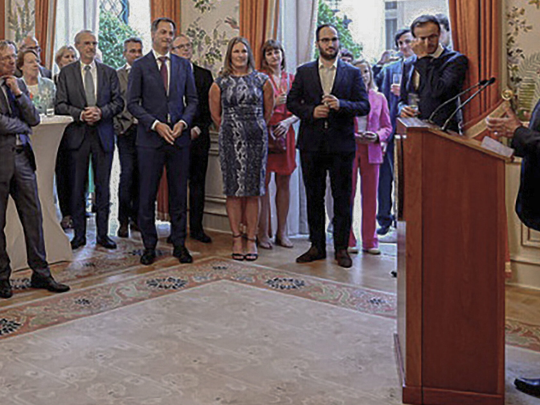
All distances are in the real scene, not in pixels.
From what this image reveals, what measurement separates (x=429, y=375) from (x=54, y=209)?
3.52 meters

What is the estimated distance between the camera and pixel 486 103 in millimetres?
5016

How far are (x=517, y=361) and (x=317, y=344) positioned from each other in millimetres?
928

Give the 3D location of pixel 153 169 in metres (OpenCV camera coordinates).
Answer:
(-0.83, -0.24, 5.71)

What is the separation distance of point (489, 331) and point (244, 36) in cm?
413

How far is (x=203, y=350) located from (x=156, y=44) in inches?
109

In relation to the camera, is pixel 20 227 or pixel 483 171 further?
pixel 20 227

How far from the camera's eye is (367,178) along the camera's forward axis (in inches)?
235

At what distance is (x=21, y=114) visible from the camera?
4855 millimetres

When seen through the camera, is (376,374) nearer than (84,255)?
Yes

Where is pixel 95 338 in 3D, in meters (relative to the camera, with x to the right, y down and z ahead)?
(-0.86, 0.67, 3.99)

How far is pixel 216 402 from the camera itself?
124 inches

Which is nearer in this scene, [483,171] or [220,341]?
[483,171]

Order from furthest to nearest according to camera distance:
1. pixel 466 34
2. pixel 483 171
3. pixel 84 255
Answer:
pixel 84 255 > pixel 466 34 > pixel 483 171

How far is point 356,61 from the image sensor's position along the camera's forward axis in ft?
20.5

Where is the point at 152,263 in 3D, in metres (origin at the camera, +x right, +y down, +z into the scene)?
(-0.83, 0.43, 5.67)

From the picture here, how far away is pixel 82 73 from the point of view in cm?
625

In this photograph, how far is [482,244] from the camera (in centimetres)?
294

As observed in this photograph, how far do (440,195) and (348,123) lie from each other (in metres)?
2.69

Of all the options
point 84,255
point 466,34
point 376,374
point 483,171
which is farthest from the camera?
point 84,255

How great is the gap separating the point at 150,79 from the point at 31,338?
7.60 feet

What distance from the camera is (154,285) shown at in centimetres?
506

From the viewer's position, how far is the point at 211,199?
277 inches
